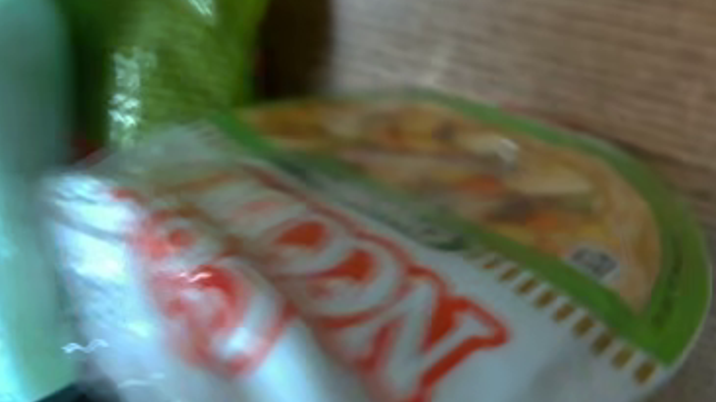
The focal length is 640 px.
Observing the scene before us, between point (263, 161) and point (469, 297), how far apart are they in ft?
0.139

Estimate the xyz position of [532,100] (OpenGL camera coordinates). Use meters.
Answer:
(0.037, 0.021, -0.130)

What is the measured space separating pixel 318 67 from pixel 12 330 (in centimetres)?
8.8

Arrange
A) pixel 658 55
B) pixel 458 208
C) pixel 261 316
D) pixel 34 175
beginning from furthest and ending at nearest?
pixel 34 175 > pixel 658 55 > pixel 458 208 > pixel 261 316

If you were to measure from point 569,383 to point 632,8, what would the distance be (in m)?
0.078

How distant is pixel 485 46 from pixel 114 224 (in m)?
0.080

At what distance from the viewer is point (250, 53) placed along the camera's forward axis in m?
0.141

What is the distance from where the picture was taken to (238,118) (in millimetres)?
117

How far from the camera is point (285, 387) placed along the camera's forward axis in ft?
0.216

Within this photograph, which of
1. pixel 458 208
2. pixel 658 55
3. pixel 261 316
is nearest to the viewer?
pixel 261 316

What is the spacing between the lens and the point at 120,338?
80 mm

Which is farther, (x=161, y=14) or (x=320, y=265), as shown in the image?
(x=161, y=14)

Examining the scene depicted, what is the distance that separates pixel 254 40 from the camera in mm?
141

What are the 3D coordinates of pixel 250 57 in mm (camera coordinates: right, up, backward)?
(-23, 31, -141)

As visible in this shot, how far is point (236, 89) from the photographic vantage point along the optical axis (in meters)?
0.138

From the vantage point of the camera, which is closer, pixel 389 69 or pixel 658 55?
pixel 658 55

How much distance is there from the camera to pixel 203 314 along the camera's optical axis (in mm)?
74

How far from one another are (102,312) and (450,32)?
0.087m

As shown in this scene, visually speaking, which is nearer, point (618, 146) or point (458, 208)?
point (458, 208)

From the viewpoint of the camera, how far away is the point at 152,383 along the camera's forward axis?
0.073 m

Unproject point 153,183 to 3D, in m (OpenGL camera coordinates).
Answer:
(-0.029, 0.003, -0.095)

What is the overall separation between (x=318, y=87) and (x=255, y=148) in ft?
0.162

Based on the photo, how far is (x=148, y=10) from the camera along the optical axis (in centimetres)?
13.4
